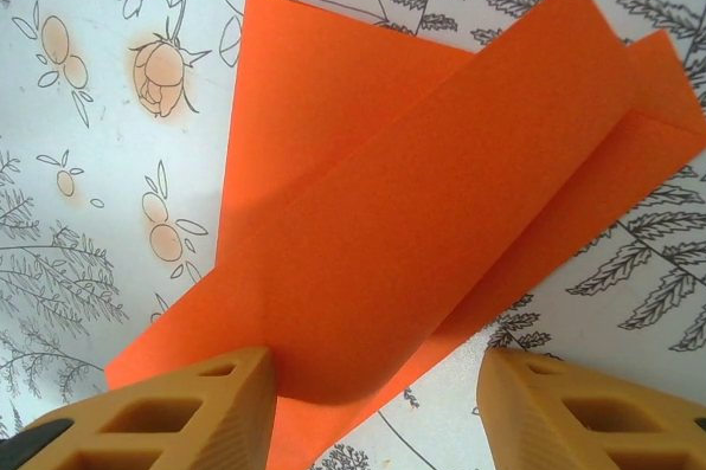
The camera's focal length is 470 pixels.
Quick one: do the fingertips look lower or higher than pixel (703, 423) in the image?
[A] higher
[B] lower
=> A
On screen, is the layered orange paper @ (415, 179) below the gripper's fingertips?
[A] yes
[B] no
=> B
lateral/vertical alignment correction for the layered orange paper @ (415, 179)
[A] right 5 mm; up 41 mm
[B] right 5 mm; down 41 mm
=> A
